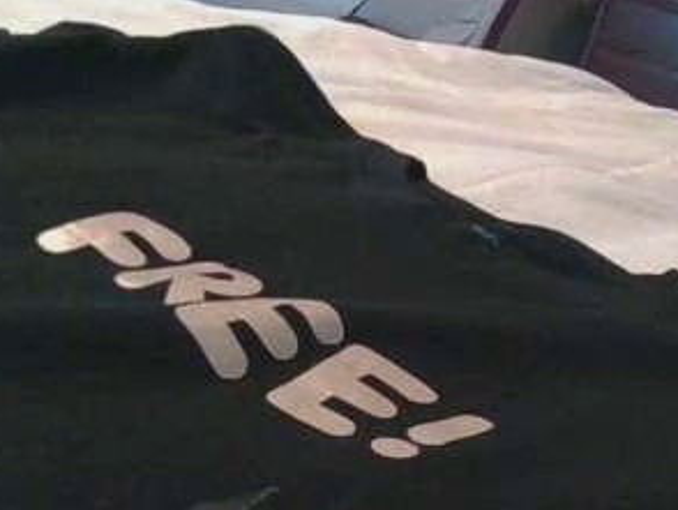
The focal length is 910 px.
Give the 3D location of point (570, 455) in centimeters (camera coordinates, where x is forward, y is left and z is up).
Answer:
(27.9, -7.4, -6.4)

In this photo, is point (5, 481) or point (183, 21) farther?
point (183, 21)

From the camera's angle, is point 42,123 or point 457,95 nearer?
point 42,123

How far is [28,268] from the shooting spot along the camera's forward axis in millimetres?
310

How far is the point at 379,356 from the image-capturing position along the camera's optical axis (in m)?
0.308

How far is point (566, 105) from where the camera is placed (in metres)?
1.206

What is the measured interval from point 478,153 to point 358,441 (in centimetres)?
40.3

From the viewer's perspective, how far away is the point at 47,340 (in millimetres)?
271

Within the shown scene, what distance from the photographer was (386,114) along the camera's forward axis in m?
0.698

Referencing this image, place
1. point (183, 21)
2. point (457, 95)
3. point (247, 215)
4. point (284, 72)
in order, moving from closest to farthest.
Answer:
1. point (247, 215)
2. point (284, 72)
3. point (183, 21)
4. point (457, 95)

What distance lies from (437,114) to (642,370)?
468 mm

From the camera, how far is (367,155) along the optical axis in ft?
1.644

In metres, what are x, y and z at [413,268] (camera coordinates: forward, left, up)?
(0.380, -0.032, -0.006)

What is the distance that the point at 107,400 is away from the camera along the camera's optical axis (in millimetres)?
254

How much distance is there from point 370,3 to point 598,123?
3232 millimetres

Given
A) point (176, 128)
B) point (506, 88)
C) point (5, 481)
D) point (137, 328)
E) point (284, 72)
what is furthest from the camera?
point (506, 88)

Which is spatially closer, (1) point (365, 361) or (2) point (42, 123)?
(1) point (365, 361)

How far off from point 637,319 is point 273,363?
174mm

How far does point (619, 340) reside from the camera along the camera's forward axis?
35.5 cm

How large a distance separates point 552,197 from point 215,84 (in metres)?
0.225

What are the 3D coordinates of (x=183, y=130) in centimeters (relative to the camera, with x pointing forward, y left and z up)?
(46.2, 7.5, 6.1)

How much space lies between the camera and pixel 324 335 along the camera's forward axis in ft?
1.019

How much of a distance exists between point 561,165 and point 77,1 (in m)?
0.393
